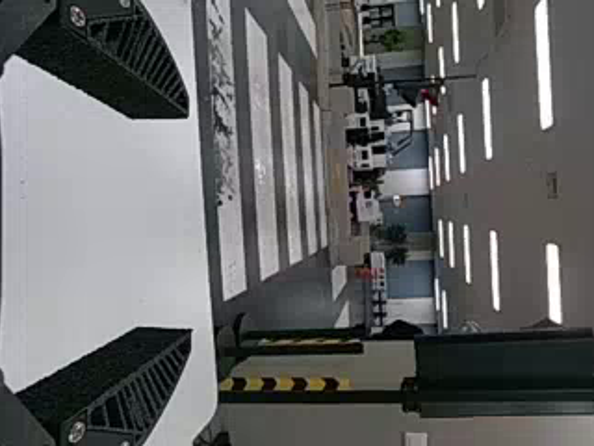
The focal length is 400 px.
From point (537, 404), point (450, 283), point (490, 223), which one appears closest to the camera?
point (537, 404)

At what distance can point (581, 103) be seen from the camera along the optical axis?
3.066m

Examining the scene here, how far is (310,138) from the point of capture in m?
5.665

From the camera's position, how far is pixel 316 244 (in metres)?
5.699

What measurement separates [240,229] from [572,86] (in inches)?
119.92

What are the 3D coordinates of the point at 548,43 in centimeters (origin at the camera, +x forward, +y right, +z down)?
(365.8, 244.5, -175.0)

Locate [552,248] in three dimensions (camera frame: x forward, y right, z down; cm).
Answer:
(374.4, 252.9, 24.9)

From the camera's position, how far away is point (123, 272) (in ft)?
1.863

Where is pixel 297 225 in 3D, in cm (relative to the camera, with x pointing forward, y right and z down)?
(468.9, 2.4, 3.1)

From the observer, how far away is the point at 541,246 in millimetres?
4134

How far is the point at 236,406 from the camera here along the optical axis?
251.2 centimetres

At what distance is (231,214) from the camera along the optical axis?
2.871 meters

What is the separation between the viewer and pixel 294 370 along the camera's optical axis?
266.8cm

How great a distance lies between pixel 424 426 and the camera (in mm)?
2232

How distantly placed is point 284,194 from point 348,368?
2.092 metres

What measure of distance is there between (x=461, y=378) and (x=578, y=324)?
256.9 centimetres

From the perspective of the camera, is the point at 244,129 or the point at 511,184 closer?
the point at 244,129

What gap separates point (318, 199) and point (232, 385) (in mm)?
3766

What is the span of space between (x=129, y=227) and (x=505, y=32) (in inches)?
230.49

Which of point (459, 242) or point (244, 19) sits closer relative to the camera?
point (244, 19)

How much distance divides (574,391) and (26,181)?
171.1cm

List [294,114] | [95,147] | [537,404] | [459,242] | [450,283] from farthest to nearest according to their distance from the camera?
1. [450,283]
2. [459,242]
3. [294,114]
4. [537,404]
5. [95,147]

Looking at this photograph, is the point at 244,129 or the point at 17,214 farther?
the point at 244,129
